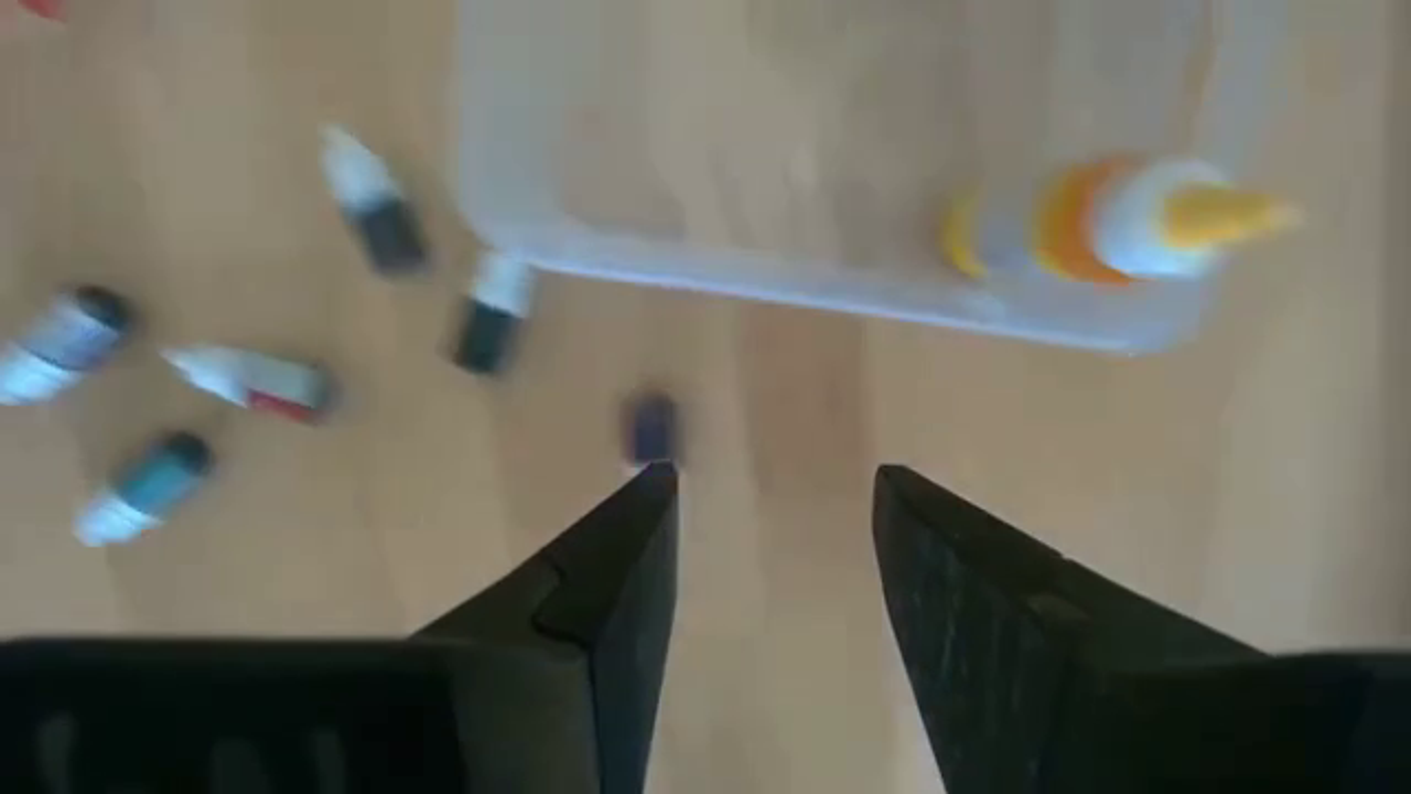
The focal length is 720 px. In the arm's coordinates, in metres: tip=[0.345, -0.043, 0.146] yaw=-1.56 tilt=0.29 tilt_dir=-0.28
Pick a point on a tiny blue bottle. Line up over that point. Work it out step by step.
Tiny blue bottle: pixel (649, 426)
Spot straight below the gripper: (697, 411)
Gap right in the picture ≈ -0.018 m
Gap up in the picture ≈ -0.005 m
Picture right, in the arm's axes = (cos(yaw), sin(yaw)) = (cos(-1.56), sin(-1.56)) = (0.011, -1.000)
Picture up, in the arm's axes = (-sin(yaw), cos(yaw)) = (1.000, 0.011)
Move = gap right · picture right + gap up · picture up = -0.018 · (0.011, -1.000) + (-0.005) · (1.000, 0.011) = (-0.005, 0.018) m
Target = tip + move = (0.345, -0.043) + (-0.005, 0.018) = (0.340, -0.025) m
Length of the move = √((-0.005)² + 0.018²) = 0.019 m
Lined up already (within 0.02 m)? 0.019 < 0.02, so yes
